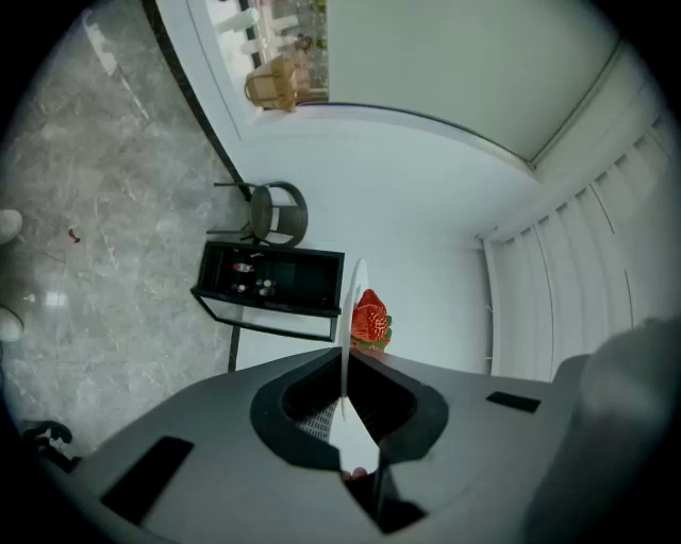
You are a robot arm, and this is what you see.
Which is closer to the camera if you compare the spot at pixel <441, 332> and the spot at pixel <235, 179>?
The spot at pixel <235, 179>
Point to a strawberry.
<370, 319>
